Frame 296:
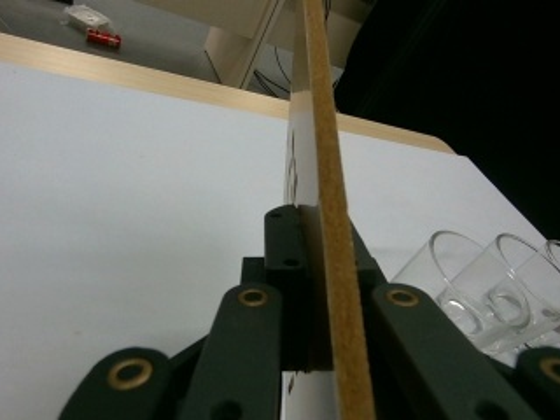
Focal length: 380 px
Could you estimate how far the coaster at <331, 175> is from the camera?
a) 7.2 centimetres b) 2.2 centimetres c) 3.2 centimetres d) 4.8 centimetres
a) 7.2 centimetres
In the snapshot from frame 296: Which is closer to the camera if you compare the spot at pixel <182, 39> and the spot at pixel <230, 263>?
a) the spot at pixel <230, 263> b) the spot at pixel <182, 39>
a) the spot at pixel <230, 263>
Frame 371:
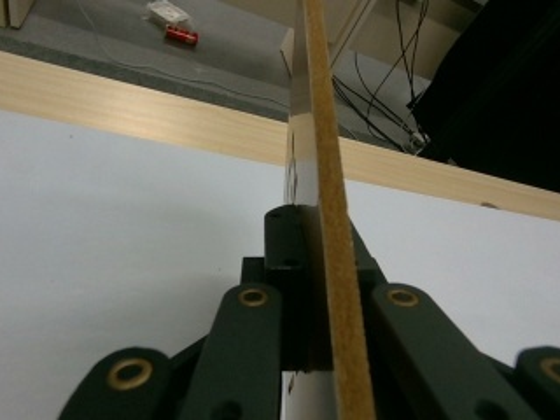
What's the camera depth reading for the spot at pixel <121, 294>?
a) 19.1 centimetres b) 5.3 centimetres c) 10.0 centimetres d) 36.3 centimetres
a) 19.1 centimetres
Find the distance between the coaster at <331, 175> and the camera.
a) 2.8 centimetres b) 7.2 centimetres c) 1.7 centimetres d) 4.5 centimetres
b) 7.2 centimetres
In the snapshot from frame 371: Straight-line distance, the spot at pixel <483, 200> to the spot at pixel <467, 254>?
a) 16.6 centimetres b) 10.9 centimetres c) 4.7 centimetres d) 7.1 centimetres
a) 16.6 centimetres
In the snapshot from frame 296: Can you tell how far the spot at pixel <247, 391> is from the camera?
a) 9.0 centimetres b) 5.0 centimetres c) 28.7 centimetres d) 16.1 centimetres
b) 5.0 centimetres
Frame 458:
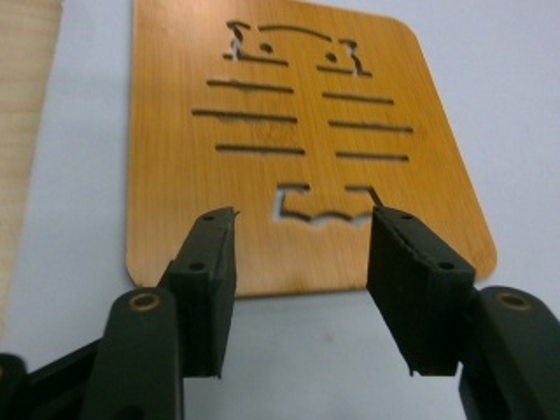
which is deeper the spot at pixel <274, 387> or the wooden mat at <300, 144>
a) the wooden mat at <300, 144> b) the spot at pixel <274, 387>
a) the wooden mat at <300, 144>
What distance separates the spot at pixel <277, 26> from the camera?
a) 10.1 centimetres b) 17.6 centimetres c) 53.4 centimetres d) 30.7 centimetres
b) 17.6 centimetres
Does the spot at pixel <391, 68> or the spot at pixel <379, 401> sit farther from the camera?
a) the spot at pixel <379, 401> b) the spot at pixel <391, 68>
b) the spot at pixel <391, 68>
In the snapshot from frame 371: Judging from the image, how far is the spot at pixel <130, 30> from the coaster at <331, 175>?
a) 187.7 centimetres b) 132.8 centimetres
a) 187.7 centimetres
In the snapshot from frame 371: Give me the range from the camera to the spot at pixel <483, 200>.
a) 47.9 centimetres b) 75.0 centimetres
a) 47.9 centimetres
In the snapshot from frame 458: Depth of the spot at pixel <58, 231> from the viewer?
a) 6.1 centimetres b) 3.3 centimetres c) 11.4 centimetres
c) 11.4 centimetres
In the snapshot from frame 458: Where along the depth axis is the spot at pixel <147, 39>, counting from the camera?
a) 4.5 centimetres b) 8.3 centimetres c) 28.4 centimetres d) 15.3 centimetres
d) 15.3 centimetres
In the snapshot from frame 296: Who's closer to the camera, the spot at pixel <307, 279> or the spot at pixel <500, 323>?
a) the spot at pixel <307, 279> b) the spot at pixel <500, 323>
a) the spot at pixel <307, 279>
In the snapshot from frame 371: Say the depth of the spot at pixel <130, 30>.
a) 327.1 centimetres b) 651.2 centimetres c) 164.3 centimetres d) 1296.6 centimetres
c) 164.3 centimetres
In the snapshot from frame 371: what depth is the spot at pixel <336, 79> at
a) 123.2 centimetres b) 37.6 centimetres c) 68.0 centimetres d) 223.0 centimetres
d) 223.0 centimetres
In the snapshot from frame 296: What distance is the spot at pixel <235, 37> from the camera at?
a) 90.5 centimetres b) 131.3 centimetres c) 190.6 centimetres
c) 190.6 centimetres
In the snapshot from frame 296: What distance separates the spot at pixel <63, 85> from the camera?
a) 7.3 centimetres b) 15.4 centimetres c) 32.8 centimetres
c) 32.8 centimetres
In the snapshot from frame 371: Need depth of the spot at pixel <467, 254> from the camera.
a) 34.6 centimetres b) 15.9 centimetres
a) 34.6 centimetres
